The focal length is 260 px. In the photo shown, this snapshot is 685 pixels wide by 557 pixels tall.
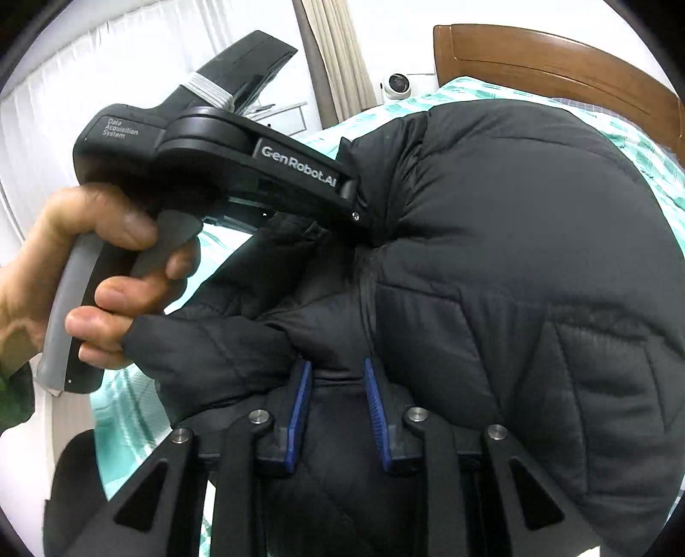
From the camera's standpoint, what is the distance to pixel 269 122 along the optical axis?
1542mm

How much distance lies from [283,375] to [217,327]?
39mm

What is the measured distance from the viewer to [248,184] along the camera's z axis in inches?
3.77

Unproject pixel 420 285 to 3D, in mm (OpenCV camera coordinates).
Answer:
(41, -5, 124)

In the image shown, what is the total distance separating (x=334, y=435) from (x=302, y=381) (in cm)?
2.8

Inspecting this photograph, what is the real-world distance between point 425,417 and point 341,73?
2256 mm

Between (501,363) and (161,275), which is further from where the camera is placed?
(161,275)

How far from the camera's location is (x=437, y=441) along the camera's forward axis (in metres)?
0.064

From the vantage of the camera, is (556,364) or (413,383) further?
(413,383)

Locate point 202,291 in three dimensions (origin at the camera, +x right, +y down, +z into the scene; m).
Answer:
(-0.075, -0.003, 0.134)

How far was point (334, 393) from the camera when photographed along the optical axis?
4.71 inches

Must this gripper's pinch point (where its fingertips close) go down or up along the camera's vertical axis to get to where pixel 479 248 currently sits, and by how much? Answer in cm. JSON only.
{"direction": "up", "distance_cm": 5.9}

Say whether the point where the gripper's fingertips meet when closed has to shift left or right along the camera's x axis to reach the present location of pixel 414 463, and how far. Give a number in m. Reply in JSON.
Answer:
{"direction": "right", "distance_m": 0.022}

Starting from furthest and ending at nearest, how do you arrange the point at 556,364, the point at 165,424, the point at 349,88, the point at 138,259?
the point at 349,88, the point at 165,424, the point at 138,259, the point at 556,364

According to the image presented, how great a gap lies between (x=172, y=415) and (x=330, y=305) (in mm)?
102

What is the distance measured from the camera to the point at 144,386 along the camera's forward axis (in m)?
0.167

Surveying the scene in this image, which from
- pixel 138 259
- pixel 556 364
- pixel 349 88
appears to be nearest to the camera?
pixel 556 364

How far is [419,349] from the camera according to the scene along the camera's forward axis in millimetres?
114

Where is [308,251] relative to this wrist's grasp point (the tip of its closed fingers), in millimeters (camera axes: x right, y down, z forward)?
(-18, -63, 24)

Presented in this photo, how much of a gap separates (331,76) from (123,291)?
2139mm

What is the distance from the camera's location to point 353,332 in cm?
13.2

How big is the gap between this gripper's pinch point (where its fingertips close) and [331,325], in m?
0.022

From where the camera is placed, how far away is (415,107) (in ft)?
2.553

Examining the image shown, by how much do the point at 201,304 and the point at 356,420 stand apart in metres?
0.099

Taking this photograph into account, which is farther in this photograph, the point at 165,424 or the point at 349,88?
the point at 349,88

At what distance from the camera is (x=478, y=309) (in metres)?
0.102

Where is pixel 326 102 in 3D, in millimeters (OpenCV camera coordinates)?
(-77, -1495, 1628)
